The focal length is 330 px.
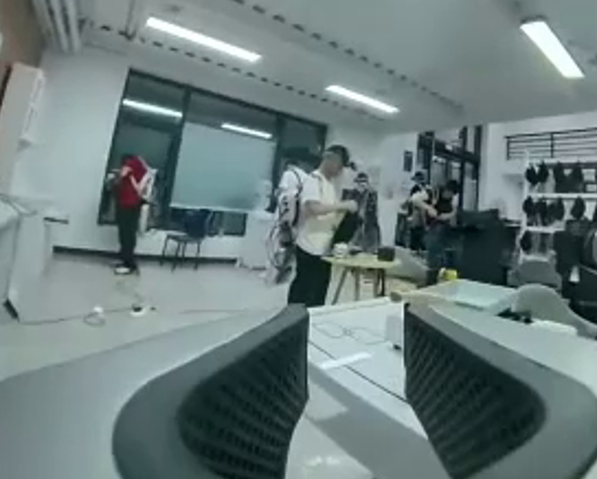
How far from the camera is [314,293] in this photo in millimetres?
2666

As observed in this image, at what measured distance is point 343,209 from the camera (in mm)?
2477

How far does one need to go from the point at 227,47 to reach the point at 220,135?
205.3 cm

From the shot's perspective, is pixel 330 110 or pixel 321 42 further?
pixel 330 110

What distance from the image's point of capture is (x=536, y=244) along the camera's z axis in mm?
3595

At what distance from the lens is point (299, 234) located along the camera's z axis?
2592 millimetres

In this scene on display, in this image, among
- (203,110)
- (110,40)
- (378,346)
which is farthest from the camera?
(203,110)

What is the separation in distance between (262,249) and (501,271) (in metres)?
3.453

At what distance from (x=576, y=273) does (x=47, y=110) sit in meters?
6.480

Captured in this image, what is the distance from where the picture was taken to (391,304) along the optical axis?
113.3cm

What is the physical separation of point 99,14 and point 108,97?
43.87 inches

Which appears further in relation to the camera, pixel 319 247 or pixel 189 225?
pixel 189 225

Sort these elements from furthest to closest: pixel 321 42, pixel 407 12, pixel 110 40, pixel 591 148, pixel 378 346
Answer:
pixel 591 148
pixel 110 40
pixel 321 42
pixel 407 12
pixel 378 346

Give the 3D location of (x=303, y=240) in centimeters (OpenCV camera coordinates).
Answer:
(4.0, 1.0, 256.7)

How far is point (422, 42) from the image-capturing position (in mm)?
2957

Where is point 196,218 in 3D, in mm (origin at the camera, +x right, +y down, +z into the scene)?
(-1391, -253, 4574)

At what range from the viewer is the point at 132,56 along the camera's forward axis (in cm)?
402.2

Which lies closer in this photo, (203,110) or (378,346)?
(378,346)

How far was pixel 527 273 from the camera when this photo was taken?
244.9 cm

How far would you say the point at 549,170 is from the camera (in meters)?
3.314

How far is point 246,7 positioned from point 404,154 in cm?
371.9

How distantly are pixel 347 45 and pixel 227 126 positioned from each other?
251.1cm

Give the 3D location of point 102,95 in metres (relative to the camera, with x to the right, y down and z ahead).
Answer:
(-2.728, -1.771, 3.972)
